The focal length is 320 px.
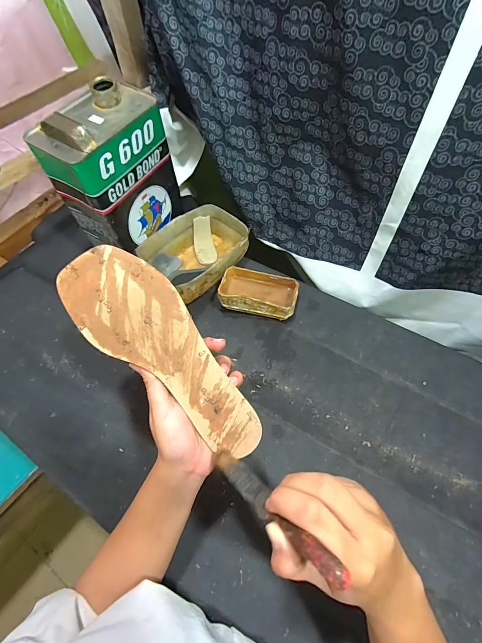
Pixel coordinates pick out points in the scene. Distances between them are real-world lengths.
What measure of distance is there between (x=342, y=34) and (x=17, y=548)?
1.60m

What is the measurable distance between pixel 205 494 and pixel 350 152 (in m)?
0.54

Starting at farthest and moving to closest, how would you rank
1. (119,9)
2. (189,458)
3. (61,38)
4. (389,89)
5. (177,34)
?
(61,38) > (119,9) > (177,34) > (389,89) > (189,458)

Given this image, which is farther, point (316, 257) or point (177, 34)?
point (316, 257)

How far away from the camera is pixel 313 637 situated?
33.0 cm

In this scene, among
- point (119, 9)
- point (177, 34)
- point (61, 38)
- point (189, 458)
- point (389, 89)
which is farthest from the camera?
point (61, 38)

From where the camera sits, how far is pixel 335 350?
51.3cm

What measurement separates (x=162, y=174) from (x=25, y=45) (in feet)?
2.06

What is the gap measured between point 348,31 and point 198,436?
1.670ft

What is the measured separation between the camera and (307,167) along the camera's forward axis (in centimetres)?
57.7

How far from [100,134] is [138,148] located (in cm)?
5.2

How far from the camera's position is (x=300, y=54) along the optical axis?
0.46m

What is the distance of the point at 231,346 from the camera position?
560 mm

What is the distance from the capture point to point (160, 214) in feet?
1.86

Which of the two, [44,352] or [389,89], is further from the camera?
[44,352]

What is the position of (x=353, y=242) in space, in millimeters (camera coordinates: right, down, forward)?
(219, -153, 623)

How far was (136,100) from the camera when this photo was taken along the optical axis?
1.503 ft

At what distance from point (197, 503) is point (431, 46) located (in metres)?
0.61

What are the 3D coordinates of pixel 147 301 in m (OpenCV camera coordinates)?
(-0.084, -0.018, 0.289)

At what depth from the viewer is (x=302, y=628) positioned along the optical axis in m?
0.34

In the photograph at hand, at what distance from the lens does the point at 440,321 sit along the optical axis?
2.273 feet

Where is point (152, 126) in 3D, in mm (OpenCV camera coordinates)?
(-125, -278, 457)

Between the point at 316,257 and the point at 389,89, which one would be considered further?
the point at 316,257
